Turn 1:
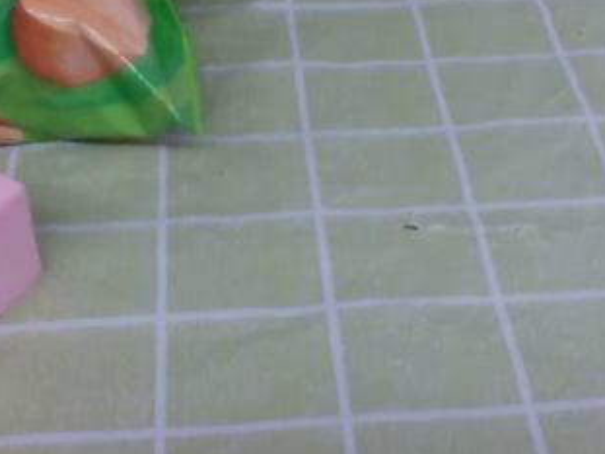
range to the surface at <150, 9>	369 mm
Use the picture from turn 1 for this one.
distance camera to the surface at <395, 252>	363 mm
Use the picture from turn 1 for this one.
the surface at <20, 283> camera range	344 mm
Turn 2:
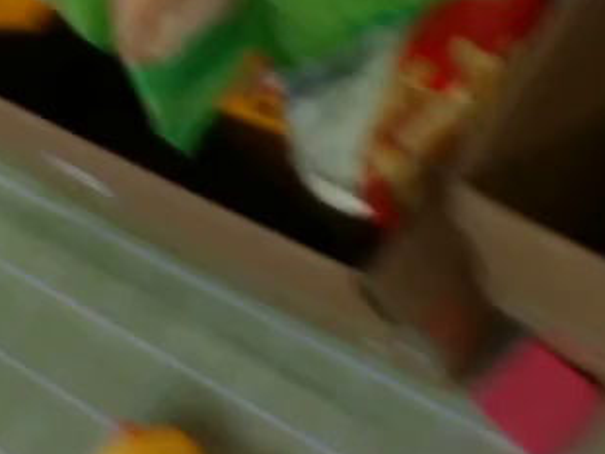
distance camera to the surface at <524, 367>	487 mm
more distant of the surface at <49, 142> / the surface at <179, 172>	the surface at <179, 172>
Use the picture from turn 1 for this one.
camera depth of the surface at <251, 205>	377 mm
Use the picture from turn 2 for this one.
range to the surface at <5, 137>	562 mm
